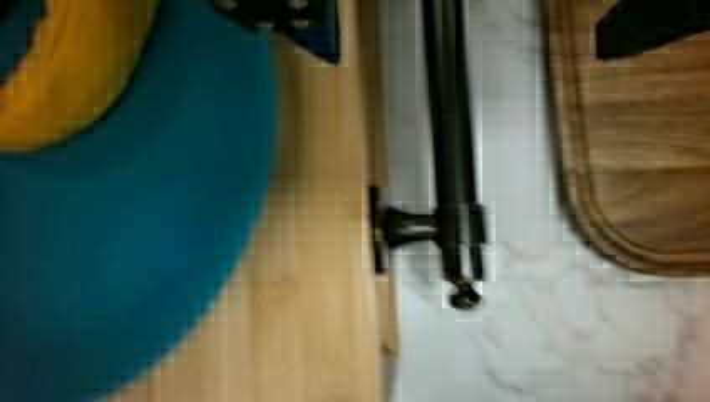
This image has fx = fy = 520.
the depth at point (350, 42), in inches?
8.8
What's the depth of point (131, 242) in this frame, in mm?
220
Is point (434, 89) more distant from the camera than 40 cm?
No
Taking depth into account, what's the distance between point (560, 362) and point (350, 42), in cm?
23.4
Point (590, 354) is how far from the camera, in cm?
31.9
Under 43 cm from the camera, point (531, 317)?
Yes
